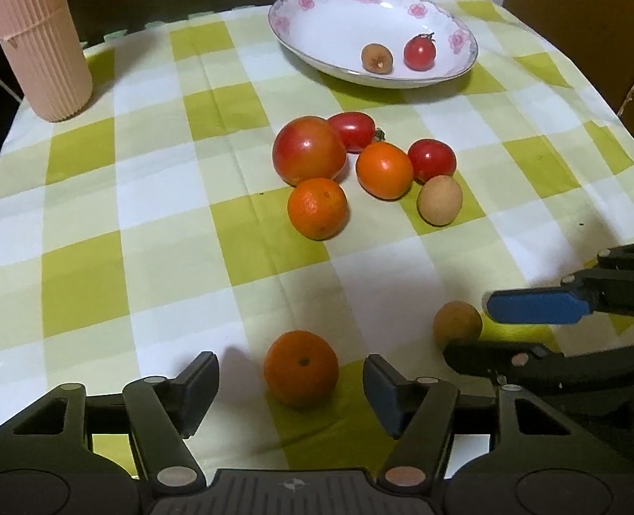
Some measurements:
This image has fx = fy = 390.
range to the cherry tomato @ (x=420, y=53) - 0.280 m
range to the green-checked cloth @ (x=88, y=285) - 0.187 m
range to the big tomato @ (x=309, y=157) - 0.207 m
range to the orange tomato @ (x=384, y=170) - 0.218 m
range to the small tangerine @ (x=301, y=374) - 0.149 m
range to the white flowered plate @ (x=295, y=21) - 0.306 m
